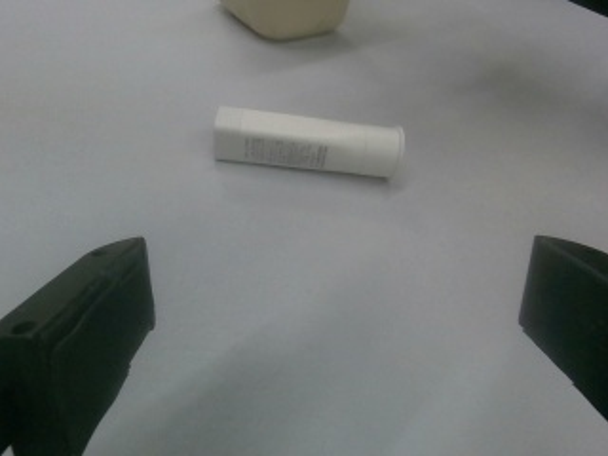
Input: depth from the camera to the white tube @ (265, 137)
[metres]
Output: roughly 0.189 m
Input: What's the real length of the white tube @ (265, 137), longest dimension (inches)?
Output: roughly 3.4 in
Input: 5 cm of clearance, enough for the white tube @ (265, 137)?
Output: yes
